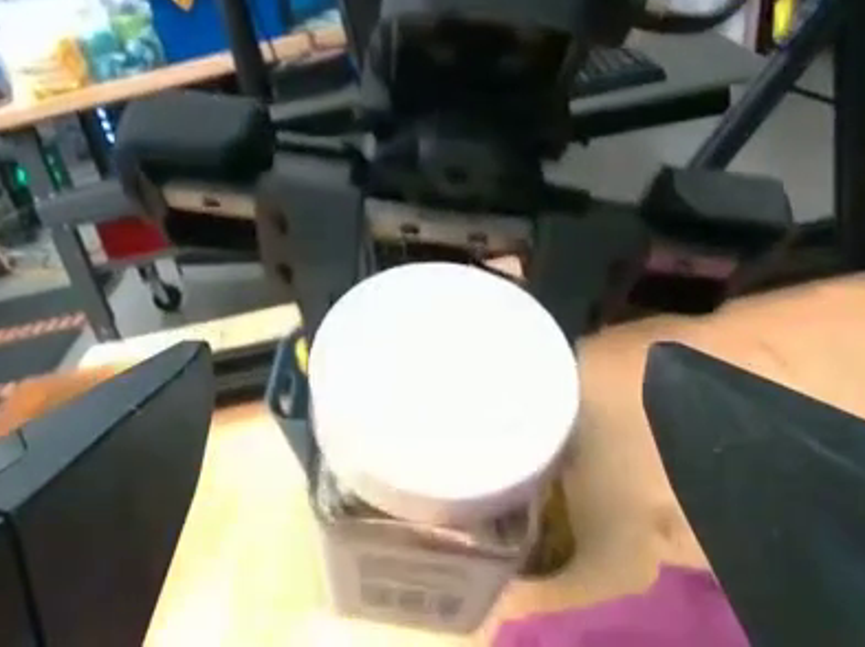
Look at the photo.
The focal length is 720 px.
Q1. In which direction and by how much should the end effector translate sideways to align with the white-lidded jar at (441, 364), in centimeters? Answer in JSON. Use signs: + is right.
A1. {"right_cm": 0.2}

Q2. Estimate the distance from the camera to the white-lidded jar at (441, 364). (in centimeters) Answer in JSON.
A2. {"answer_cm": 11.7}

